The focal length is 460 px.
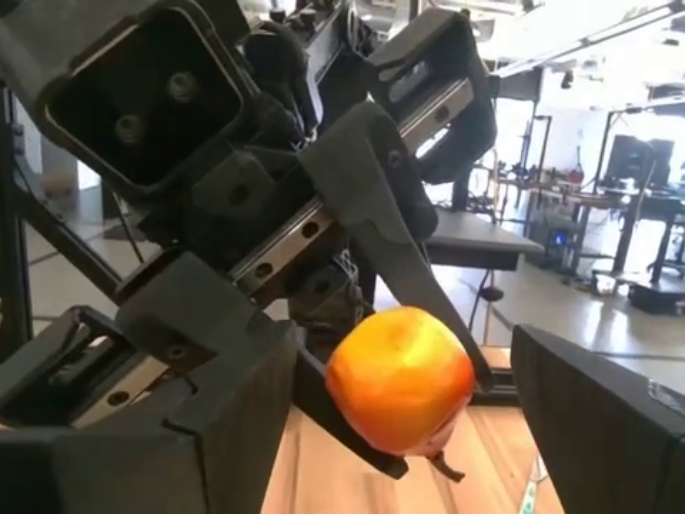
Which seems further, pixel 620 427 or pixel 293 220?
pixel 293 220

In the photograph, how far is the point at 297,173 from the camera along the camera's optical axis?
0.139m

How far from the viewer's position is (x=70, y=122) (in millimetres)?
115

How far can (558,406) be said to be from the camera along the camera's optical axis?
0.273ft

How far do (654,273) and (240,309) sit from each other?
15.815 ft

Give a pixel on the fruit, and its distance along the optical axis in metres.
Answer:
(400, 379), 0.092 metres

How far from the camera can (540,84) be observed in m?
4.709

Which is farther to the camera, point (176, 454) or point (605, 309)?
point (605, 309)

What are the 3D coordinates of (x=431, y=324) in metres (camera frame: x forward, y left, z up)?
(0.099, -0.019, -0.015)

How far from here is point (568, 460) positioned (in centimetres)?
8.0

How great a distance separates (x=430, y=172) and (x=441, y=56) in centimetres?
4.5

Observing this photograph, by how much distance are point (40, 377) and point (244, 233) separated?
0.231 feet

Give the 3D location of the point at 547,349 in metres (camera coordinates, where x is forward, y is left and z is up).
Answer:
(0.087, -0.040, -0.018)

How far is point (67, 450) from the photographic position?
1.50 inches

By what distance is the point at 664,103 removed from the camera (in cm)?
437.1

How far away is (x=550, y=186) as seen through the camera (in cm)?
465.0

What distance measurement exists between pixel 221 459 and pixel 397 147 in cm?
10.1
